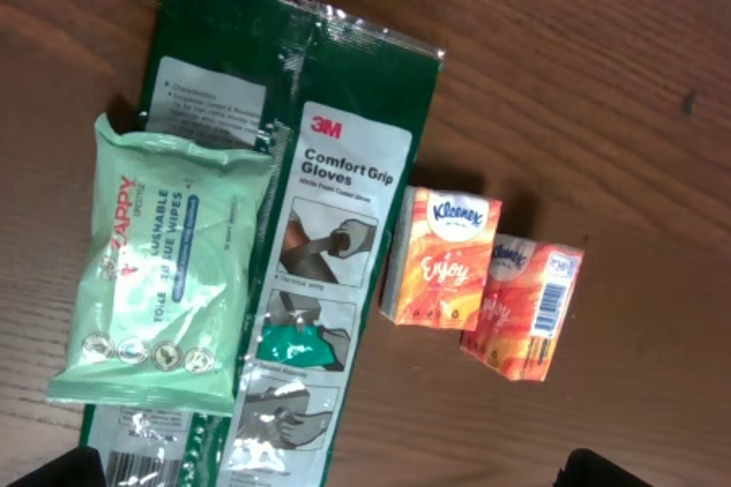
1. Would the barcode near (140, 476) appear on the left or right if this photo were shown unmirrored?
Left.
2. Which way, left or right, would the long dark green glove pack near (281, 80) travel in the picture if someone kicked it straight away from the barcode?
Right.
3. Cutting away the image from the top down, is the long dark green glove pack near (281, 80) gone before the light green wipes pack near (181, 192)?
Yes.
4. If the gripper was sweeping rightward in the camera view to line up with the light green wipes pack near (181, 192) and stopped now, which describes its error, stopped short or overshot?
Overshot.
